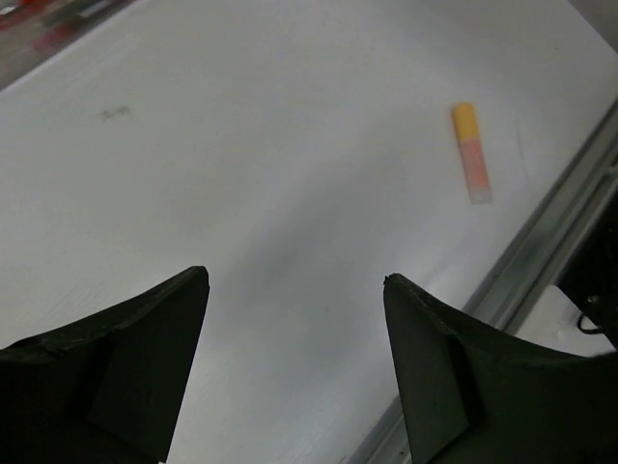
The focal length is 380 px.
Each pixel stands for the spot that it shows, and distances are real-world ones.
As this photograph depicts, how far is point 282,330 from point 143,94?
263mm

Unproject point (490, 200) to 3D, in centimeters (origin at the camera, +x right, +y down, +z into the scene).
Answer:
(20.9, -4.0, 43.5)

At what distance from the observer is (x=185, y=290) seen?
0.414 feet

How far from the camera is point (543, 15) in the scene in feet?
1.652

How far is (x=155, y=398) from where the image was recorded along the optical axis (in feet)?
0.337

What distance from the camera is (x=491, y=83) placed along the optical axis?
0.464m

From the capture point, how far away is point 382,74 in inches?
16.93

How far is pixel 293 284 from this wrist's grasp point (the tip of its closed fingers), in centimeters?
22.0

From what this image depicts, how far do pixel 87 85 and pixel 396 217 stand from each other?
32.9 cm

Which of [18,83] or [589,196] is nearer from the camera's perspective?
[18,83]

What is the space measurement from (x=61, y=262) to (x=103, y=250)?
0.035 m

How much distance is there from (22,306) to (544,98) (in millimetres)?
612

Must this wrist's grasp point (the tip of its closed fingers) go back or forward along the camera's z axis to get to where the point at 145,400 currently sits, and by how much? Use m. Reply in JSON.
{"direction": "back", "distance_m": 0.053}

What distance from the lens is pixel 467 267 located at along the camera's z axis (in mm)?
416

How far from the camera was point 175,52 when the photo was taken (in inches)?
14.90

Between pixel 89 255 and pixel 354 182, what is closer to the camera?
pixel 89 255

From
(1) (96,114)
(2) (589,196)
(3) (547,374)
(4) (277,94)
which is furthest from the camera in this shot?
(2) (589,196)

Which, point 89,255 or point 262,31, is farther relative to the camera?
point 262,31

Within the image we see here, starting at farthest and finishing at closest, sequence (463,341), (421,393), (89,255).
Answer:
(89,255)
(421,393)
(463,341)

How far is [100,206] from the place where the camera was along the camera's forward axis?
13.32 inches

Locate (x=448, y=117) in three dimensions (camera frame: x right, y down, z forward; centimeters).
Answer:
(16.3, -13.8, 44.1)

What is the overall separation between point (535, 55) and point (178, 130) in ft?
1.506

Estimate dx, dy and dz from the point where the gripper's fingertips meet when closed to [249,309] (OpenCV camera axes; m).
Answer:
(-0.049, 0.053, 0.204)

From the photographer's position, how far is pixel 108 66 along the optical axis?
36.1cm

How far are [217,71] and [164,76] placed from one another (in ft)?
0.172

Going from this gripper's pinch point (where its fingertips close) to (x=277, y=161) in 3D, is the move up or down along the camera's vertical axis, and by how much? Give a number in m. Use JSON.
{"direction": "up", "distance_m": 0.091}

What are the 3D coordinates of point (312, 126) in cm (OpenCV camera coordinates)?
(0.4, -11.5, 39.9)
